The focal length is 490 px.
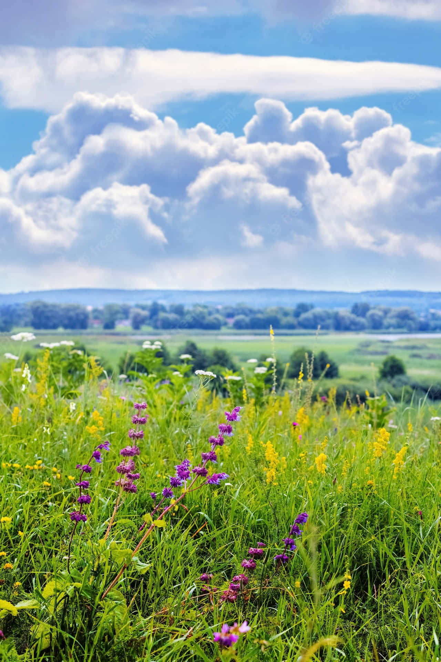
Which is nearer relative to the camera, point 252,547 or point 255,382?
point 252,547

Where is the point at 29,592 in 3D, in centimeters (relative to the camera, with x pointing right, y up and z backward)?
(-83, -114, -214)

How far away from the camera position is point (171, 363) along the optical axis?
5.86m

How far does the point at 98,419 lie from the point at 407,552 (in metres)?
2.25

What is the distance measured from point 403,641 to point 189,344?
795 centimetres

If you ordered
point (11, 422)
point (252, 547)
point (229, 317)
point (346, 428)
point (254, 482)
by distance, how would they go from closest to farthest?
point (252, 547), point (254, 482), point (11, 422), point (346, 428), point (229, 317)

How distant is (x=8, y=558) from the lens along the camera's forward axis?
7.43 feet

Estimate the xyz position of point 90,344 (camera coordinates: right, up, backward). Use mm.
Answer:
(-2119, -222, -8047)

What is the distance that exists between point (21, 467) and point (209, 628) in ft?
6.33

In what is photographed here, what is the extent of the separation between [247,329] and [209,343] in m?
4.58

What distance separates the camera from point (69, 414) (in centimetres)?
403

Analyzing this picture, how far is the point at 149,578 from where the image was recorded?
2129mm

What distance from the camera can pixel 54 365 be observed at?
6.04 metres

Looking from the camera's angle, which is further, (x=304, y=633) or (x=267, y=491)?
(x=267, y=491)

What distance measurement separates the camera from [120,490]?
6.91 feet

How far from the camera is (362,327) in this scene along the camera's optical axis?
20688 millimetres

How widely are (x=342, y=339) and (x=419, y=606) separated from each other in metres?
15.7

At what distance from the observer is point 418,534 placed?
2.48 metres

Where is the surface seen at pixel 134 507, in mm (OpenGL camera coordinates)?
(-473, -968, -2701)

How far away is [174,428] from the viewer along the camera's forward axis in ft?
12.9

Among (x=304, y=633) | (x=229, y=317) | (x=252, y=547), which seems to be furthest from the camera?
(x=229, y=317)

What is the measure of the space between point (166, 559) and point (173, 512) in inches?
14.7
